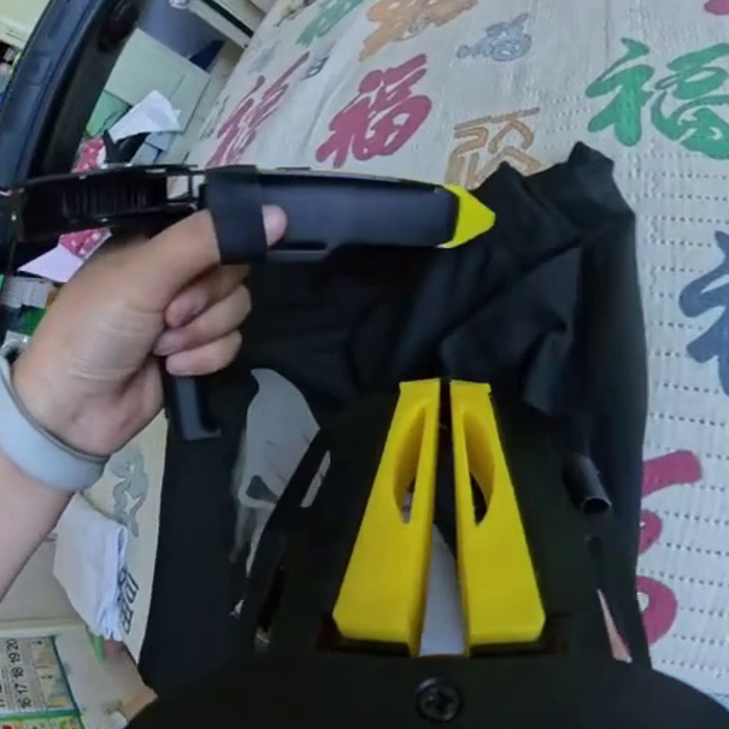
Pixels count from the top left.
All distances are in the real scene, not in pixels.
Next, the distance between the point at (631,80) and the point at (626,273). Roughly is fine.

roughly 17 cm

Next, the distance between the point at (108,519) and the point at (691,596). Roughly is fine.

roughly 79 cm

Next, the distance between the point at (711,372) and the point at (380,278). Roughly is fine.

roughly 23 cm

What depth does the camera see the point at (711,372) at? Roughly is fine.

roughly 15 cm

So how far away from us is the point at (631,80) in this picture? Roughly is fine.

roughly 20 cm

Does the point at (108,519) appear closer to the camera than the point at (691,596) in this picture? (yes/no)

no

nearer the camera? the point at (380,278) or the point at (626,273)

the point at (626,273)

